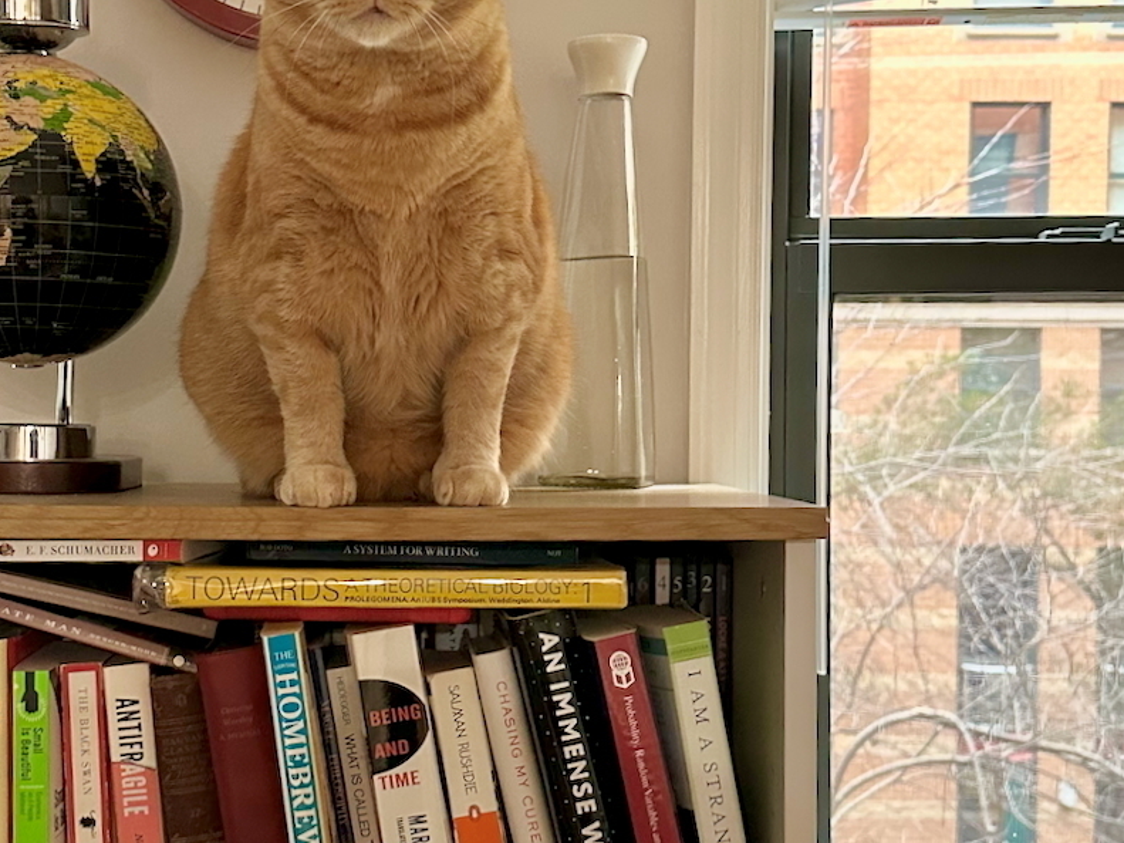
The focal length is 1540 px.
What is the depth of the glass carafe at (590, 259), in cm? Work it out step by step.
Opposite edges: (627, 33), (593, 488)
Real size: about 37.5 cm
Size in pixels = sqrt((627 - 593)^2 + (488 - 33)^2) = 456 px
Depth = focal length * real size / size in pixels = 1540 * 37.5 / 456 = 126.6 cm
